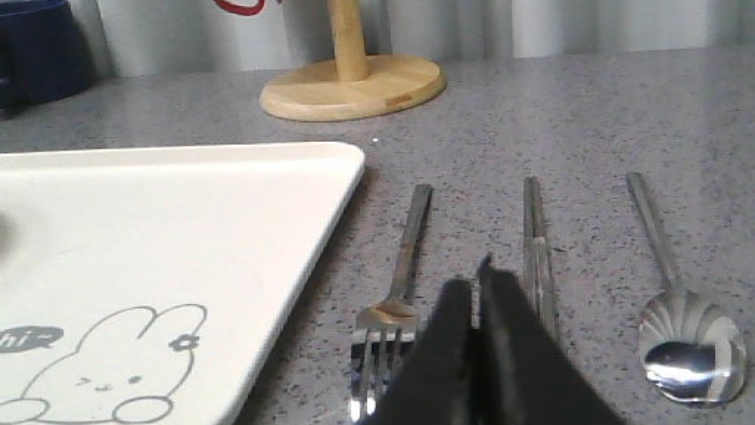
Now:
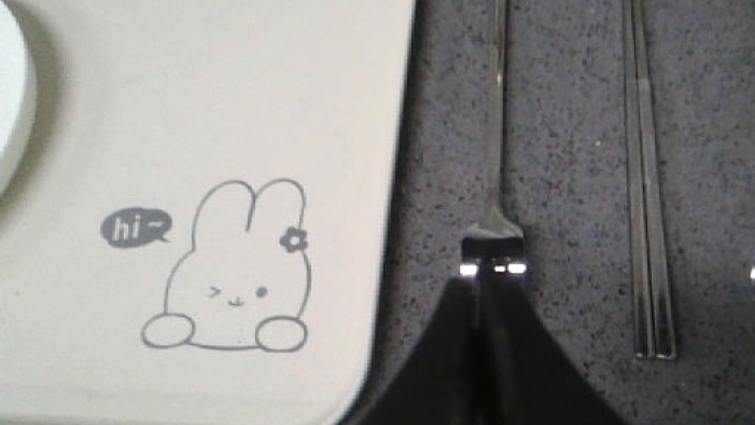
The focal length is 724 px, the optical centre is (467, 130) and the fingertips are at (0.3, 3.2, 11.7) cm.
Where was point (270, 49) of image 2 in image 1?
[209, 230]
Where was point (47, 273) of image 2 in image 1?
out of view
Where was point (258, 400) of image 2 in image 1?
out of view
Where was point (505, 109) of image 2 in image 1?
[415, 260]
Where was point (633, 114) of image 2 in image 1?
[530, 256]
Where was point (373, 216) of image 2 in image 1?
[269, 323]
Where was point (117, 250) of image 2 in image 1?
out of view
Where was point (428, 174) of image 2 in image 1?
[334, 302]
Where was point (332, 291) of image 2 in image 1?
[210, 376]
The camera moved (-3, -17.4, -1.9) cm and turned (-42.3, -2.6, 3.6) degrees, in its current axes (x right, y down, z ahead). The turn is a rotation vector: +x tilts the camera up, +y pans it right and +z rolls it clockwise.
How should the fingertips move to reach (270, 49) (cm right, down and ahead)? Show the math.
Same point in image 1: (209, 230)
Lens distortion: small
Corrected for the turn = (209, 230) rotated by (42.3, 2.6, -3.6) degrees = (191, -342)
Disparity in y = -342 − 49 = -391 px
Pixels from centre = -342 − 130 = -472 px
Depth = (focal length × move down − pixels from centre × move ahead) ÷ disparity = (724 × (-17.4) − (-472) × (-1.9)) ÷ (-391) = (-12597.6 − 896.8) ÷ (-391) = -13494.4 ÷ (-391) = 34.5 cm
Right of the camera = (x − centre x) × depth ÷ focal length = (270 − 467) × 34.5 ÷ 724 = -9.4 cm
Down from the camera = (y − centre y) × depth ÷ focal length = (49 − 130) × 34.5 ÷ 724 = -3.9 cm
From the fingertips = (right, down, depth) − fingertips = (-9.4, -3.9, 34.5) − (0.3, 3.2, 11.7) = (-9.7, -7.1, 22.8) cm
Between the fingers? no
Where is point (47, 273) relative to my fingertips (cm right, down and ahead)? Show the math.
Same point in image 1: out of view, so can't triangulate
Estimated depth ≈ 30.8 cm
Right of the camera ≈ -17.6 cm
Down from the camera ≈ 6.0 cm
From the fingertips = (right, down, depth) − fingertips = (-17.6, 6.0, 30.8) − (0.3, 3.2, 11.7) = (-17.9, 2.8, 19.1) cm
Between the fingers? no
